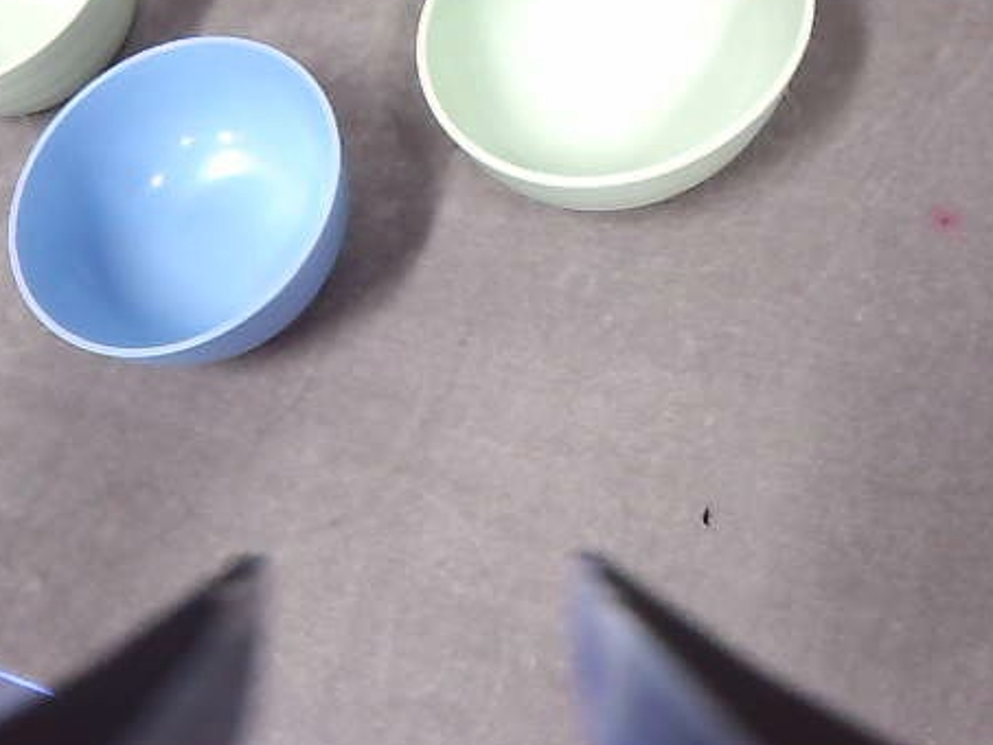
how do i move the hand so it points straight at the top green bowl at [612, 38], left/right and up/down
3.0 inches right, then 2.3 inches up.
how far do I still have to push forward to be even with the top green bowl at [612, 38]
Around 12.1 inches.
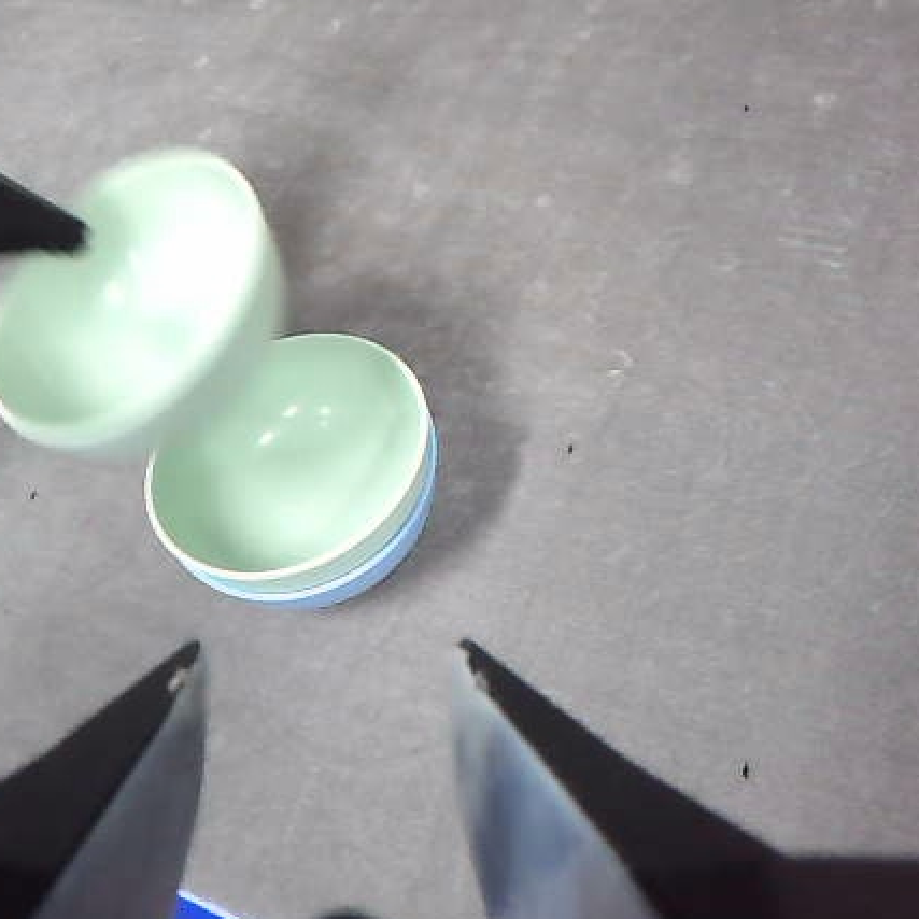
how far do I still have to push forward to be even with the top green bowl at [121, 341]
Around 13.7 inches.
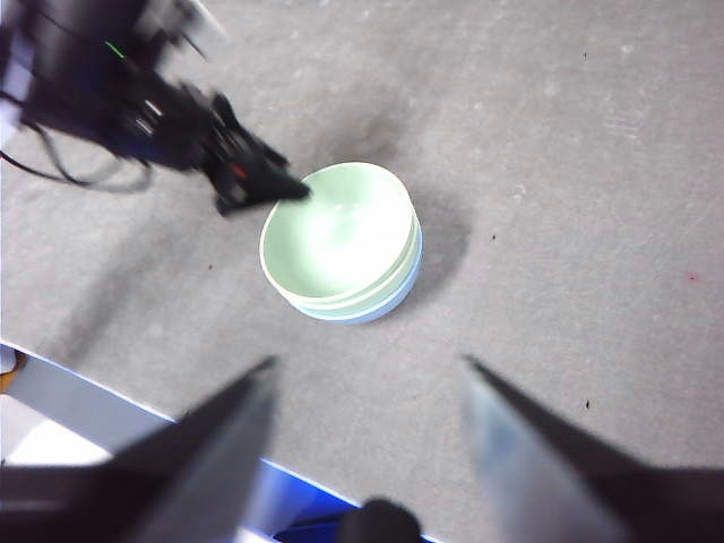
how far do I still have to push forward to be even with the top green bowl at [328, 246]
Around 13.4 inches.
